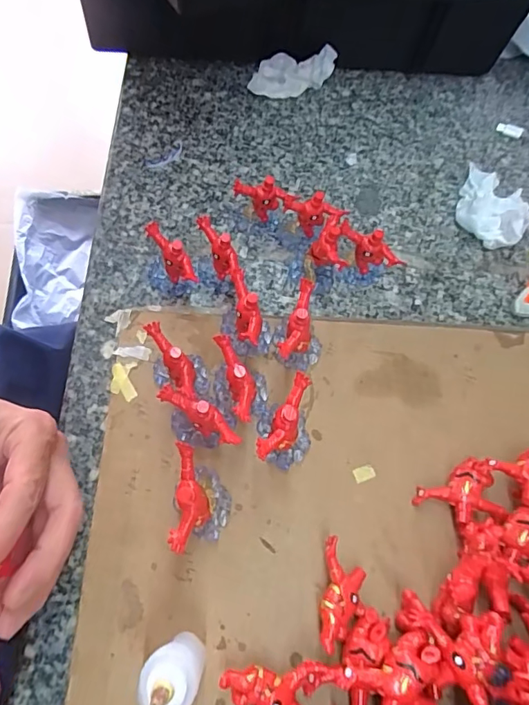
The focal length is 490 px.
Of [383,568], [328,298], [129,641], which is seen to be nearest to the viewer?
[129,641]

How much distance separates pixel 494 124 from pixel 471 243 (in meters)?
0.157

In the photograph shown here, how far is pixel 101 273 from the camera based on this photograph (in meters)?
0.352

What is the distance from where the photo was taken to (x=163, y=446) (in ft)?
0.994

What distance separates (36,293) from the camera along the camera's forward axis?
95.3 centimetres

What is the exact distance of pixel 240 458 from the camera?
307mm

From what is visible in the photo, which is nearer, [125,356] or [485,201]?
[125,356]

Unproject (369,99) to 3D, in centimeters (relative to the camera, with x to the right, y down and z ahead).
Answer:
(10.2, -25.3, 48.0)

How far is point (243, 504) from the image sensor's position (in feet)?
0.972

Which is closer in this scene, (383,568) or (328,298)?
(383,568)

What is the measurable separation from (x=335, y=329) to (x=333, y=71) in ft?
0.973

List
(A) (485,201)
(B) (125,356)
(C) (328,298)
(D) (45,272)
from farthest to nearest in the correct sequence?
(D) (45,272) > (A) (485,201) > (C) (328,298) > (B) (125,356)

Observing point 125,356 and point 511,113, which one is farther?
point 511,113

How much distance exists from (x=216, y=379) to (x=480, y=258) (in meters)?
0.236

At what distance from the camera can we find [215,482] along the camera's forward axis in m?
0.294

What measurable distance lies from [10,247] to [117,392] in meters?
1.091

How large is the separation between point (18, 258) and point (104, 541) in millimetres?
841

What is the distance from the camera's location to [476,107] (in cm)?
49.3

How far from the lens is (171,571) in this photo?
0.277 meters

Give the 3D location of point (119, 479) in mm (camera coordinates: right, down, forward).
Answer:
(-88, 75, 293)

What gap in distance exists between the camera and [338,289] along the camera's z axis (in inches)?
14.83

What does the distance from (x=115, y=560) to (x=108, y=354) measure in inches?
4.97

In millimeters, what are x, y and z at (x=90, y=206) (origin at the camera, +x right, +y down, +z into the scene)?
(-407, -341, 1056)
